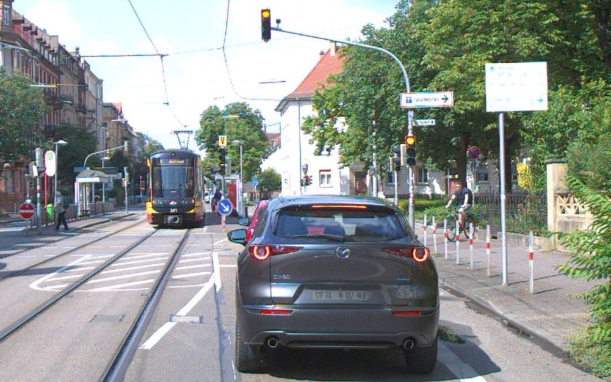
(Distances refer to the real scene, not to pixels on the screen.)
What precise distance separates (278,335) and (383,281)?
98 centimetres

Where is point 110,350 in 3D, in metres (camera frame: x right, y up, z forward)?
(-1.93, -1.51, 9.74)

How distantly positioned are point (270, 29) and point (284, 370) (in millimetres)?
20400

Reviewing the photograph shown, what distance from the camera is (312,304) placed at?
8120mm

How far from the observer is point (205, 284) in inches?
679

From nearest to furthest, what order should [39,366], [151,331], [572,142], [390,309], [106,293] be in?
[390,309], [39,366], [151,331], [106,293], [572,142]

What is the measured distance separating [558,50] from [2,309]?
26428mm

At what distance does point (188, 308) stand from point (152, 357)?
4.33 m

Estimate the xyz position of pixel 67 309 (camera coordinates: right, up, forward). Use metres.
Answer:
(-3.23, -1.53, 13.35)

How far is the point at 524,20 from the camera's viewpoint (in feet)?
109

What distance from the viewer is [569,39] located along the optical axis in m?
36.0

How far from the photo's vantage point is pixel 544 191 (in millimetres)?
25239

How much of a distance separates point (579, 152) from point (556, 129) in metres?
2.15

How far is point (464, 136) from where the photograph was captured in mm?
48721

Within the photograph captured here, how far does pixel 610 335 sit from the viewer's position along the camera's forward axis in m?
8.32

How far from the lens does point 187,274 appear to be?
1904 cm

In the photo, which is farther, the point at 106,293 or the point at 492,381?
the point at 106,293

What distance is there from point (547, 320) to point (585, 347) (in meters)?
2.60

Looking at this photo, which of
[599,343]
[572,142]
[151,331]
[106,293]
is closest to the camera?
[599,343]

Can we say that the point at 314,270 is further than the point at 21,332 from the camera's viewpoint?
No

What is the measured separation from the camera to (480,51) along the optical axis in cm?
3533

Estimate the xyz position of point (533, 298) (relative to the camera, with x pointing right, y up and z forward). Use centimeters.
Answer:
(334, -150, 1443)

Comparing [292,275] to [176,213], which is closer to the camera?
[292,275]
